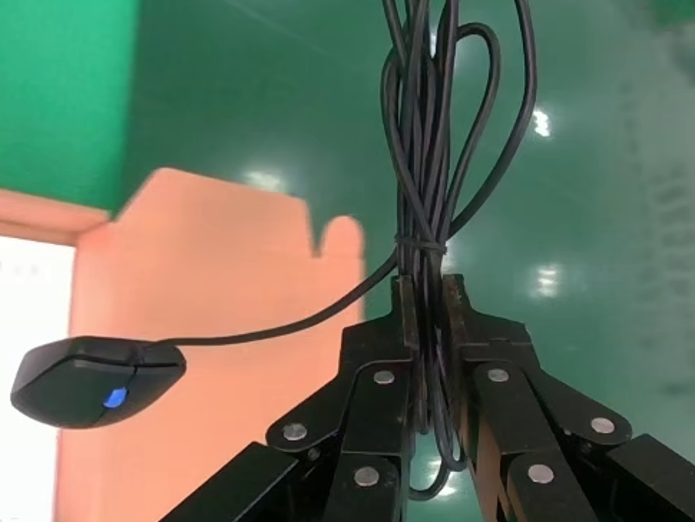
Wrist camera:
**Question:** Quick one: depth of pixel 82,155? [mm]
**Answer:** About 494 millimetres from the camera.

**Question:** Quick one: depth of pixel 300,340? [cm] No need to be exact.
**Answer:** It's roughly 51 centimetres from the lens.

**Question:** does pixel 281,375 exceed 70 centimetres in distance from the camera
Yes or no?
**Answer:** No

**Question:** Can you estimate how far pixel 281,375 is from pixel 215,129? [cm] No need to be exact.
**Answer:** roughly 24 centimetres

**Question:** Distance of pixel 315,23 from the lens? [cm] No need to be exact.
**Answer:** The depth is 71 centimetres.

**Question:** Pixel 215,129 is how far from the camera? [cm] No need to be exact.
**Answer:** Close to 59 centimetres.

